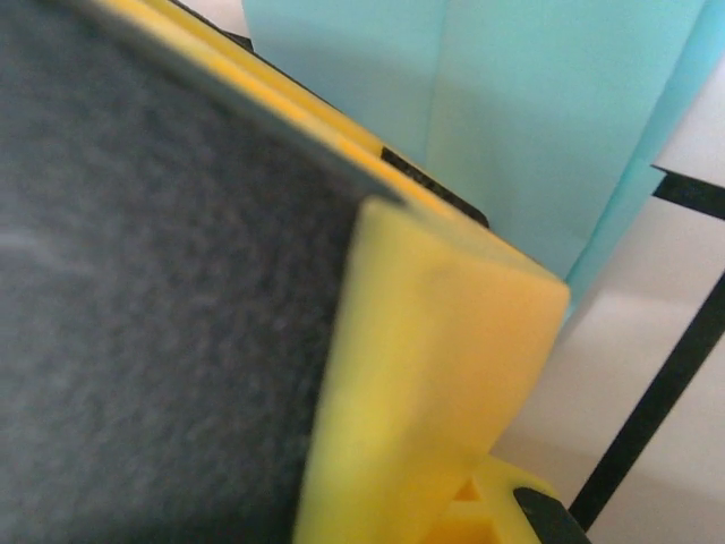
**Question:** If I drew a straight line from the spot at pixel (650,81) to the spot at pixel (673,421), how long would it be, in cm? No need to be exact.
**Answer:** Estimated: 5 cm.

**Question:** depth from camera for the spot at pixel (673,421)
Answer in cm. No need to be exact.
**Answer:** The spot at pixel (673,421) sits about 6 cm away.

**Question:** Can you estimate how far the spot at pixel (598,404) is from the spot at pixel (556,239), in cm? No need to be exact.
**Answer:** I get 3 cm.

